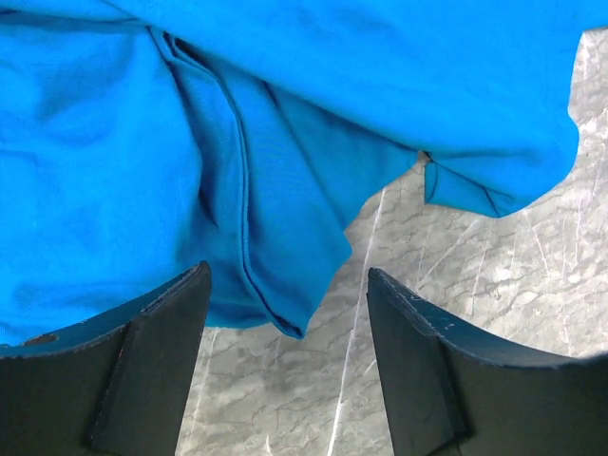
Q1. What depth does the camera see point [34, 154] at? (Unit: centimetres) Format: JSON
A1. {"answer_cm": 15.6}

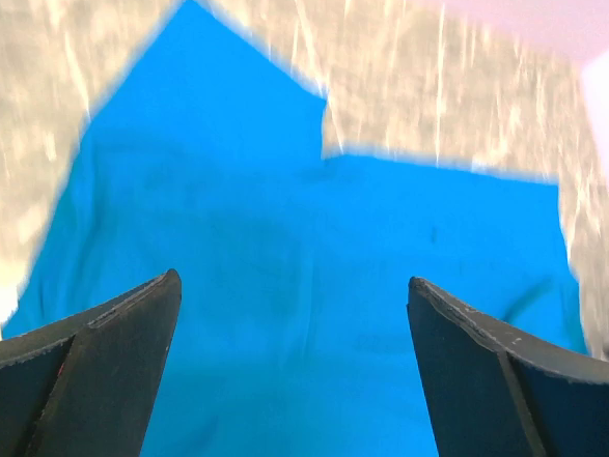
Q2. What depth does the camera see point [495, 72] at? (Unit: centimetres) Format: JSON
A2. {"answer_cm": 59.2}

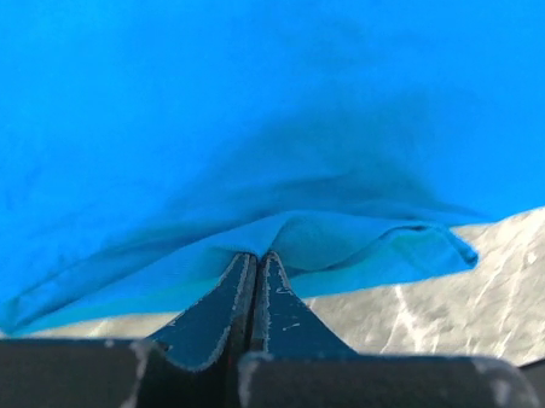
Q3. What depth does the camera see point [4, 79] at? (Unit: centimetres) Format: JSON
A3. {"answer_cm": 20.1}

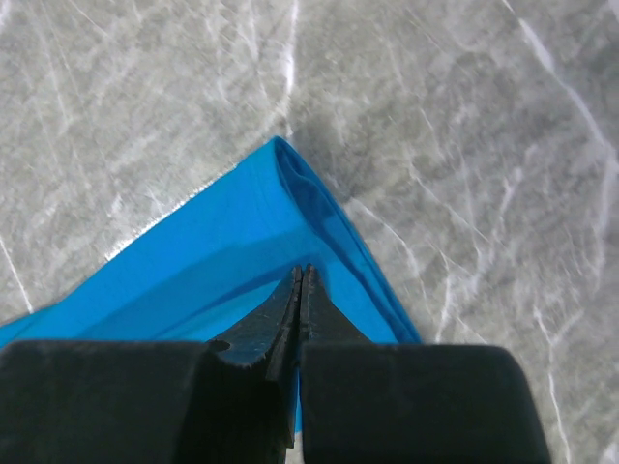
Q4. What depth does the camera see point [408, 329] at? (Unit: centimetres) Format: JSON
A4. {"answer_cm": 24.3}

